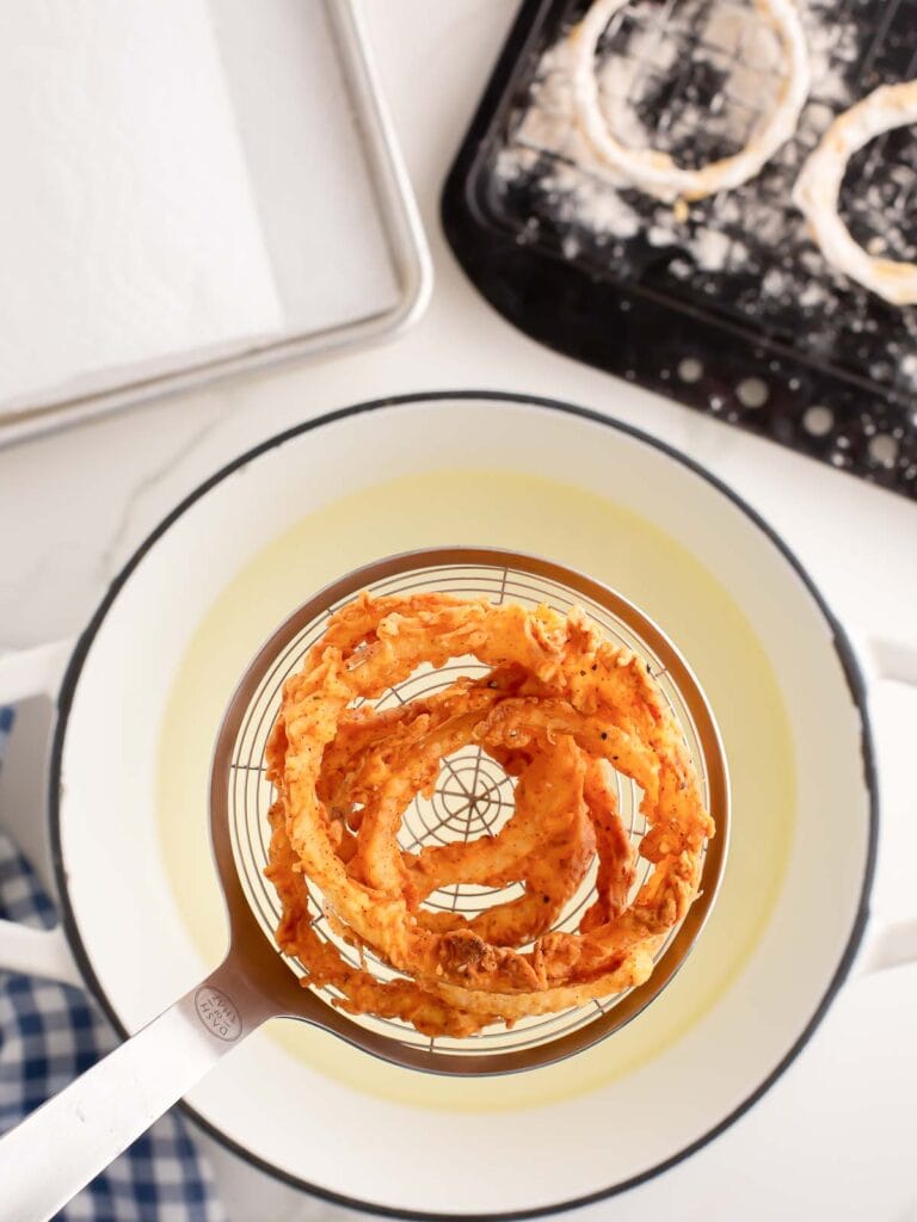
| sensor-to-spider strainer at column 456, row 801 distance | 0.508 meters. |
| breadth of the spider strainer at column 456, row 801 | 0.140 meters. |
